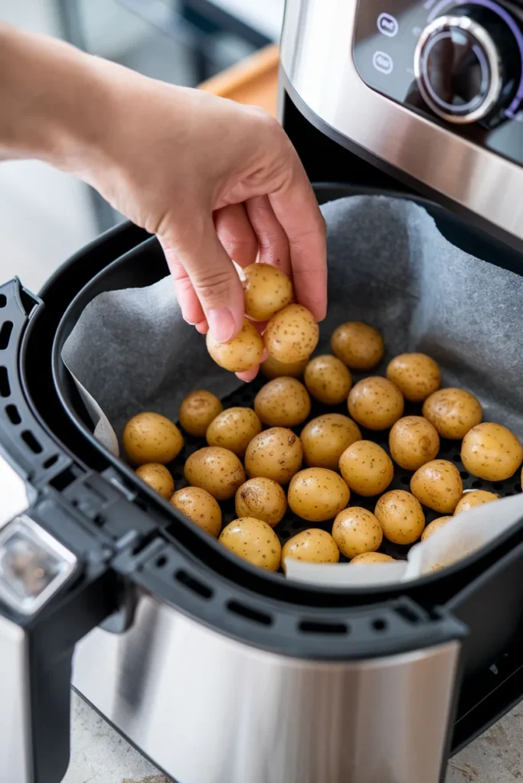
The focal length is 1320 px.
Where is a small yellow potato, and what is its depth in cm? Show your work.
Location: (452, 412)
Edge pixels: (423, 405), (481, 418)
Span in the image = √((481 − 423)² + (418 − 405)²) = 59 px
True span ≈ 3.3 cm
Depth = focal length × true span / span in the image = 1320 × 3.3 / 59 = 73.8 cm
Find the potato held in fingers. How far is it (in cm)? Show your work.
Location: (292, 334)
Edge pixels: (276, 359), (306, 309)
Span in the image = √((306 − 276)² + (359 − 309)²) = 58 px
True span ≈ 3.1 cm
Depth = focal length × true span / span in the image = 1320 × 3.1 / 58 = 70.6 cm
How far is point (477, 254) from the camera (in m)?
0.727
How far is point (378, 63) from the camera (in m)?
0.588
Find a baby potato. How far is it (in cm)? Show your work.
Location: (253, 542)
Edge pixels: (226, 524), (279, 559)
Span in the image = √((279 − 226)² + (559 − 524)²) = 64 px
True span ≈ 3.2 cm
Depth = focal length × true span / span in the image = 1320 × 3.2 / 64 = 66.0 cm
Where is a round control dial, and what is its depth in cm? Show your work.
Location: (460, 67)
Edge pixels: (459, 14), (462, 122)
Span in the image = √((462 − 459)² + (122 − 14)²) = 108 px
True span ≈ 4.5 cm
Depth = focal length × true span / span in the image = 1320 × 4.5 / 108 = 55.0 cm
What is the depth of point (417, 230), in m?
0.752
